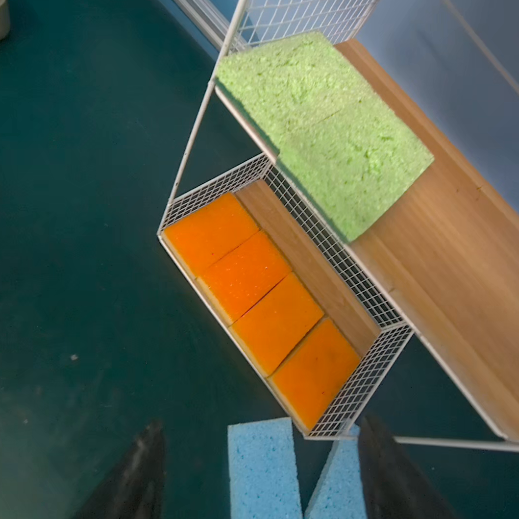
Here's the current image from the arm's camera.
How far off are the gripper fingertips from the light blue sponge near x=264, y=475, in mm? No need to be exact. 323 millimetres
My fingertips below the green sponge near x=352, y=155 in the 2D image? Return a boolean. true
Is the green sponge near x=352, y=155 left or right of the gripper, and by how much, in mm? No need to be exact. right 67 millimetres
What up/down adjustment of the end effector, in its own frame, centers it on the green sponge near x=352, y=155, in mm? up 40 millimetres
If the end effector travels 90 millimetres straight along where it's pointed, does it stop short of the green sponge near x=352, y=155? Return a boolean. true
